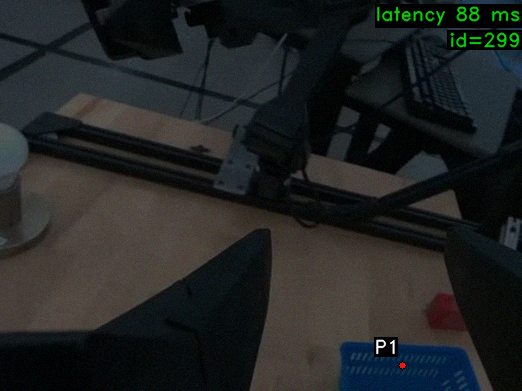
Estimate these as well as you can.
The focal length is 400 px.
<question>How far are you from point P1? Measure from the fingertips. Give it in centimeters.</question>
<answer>41.4 cm</answer>
